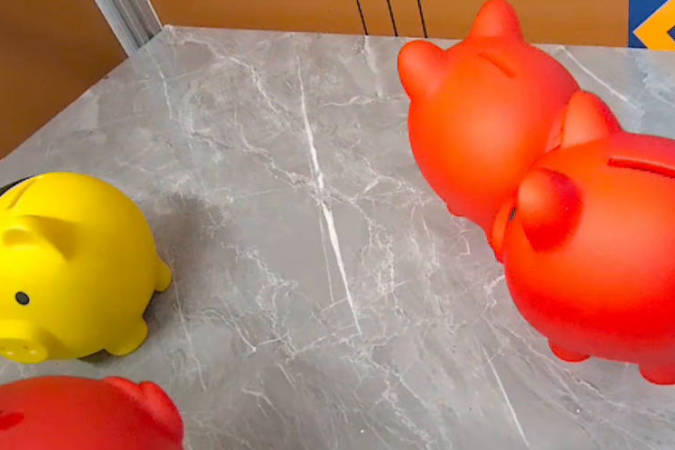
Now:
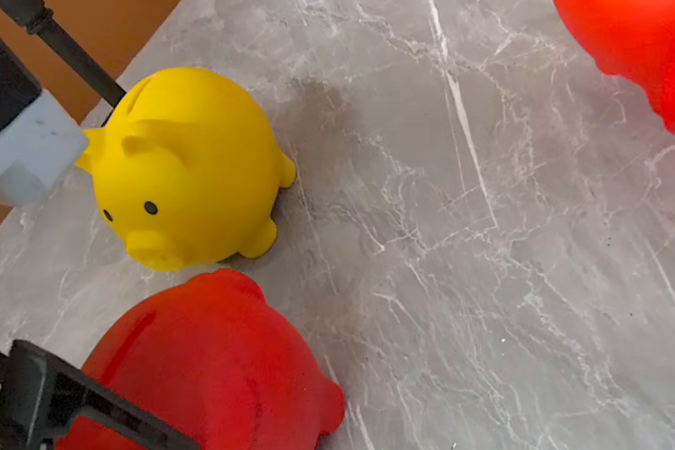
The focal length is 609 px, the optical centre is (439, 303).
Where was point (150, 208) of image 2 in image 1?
[21, 298]
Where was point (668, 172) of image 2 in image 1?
[500, 295]
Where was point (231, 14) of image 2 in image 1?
[115, 130]
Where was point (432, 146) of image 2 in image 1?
[305, 263]
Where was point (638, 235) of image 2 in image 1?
[477, 344]
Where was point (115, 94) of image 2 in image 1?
out of view
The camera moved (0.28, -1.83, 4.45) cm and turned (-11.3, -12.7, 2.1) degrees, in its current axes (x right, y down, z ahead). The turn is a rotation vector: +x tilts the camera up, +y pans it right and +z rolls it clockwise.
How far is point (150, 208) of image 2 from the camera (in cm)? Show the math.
In image 1: (21, 298)
Lens distortion: small, but non-square pixels can throw off triangulation
Depth by eye ≈ 33.4 cm
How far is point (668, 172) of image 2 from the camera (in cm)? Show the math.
In image 1: (500, 295)
Lens distortion: small, but non-square pixels can throw off triangulation
Depth by eye ≈ 30.1 cm
